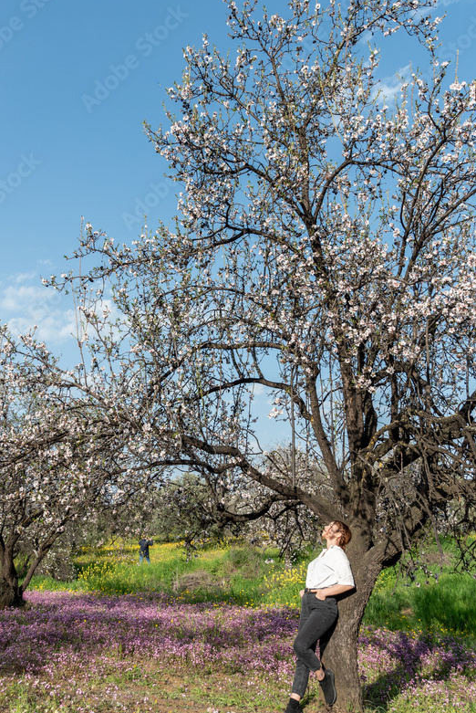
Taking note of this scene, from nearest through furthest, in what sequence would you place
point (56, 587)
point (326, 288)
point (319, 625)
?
1. point (319, 625)
2. point (326, 288)
3. point (56, 587)

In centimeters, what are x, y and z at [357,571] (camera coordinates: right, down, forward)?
(195, 353, 842)

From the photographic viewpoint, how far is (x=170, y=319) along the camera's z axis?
336 inches

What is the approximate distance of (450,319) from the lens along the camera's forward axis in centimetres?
795

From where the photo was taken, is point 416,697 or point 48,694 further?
point 416,697

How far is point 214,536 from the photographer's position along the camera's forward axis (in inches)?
381

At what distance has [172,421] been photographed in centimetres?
803

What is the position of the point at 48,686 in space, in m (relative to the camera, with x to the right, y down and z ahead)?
(-2.98, 5.20, 7.91)

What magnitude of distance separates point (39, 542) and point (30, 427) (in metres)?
10.9

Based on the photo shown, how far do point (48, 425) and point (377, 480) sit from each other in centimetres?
566

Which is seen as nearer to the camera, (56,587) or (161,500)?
(161,500)

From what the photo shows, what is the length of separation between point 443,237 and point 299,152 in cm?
289

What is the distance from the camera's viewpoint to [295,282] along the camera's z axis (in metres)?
8.64

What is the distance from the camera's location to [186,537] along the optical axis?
9669 millimetres

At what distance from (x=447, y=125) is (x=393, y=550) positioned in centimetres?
704

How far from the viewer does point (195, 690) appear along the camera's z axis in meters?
8.78

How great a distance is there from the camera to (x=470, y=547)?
8648 millimetres

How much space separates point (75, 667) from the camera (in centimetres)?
918

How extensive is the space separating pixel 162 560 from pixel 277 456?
2373cm

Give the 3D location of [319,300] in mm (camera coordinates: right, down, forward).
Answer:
(1302, -888, 8268)

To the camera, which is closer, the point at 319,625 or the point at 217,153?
the point at 319,625

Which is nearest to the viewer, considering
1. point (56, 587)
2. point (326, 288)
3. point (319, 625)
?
point (319, 625)

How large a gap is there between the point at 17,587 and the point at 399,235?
50.7 ft
